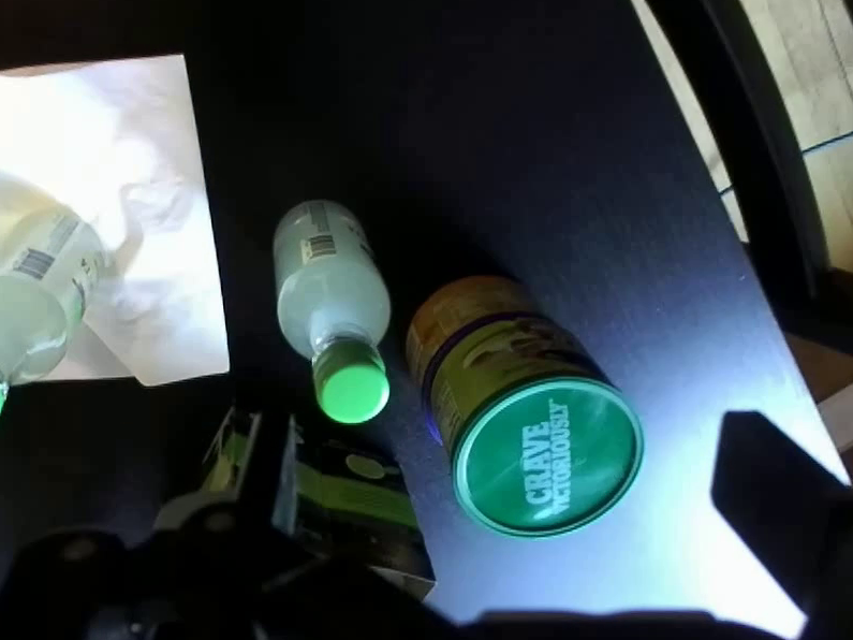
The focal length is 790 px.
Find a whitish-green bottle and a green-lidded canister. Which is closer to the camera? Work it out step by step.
Whitish-green bottle: at (15, 308), depth ≈ 30.4 cm
Green-lidded canister: at (534, 421), depth ≈ 33.5 cm
Depths: 30.4 < 33.5
Answer: whitish-green bottle
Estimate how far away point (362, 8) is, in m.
0.371
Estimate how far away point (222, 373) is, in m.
0.448
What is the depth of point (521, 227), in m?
0.430
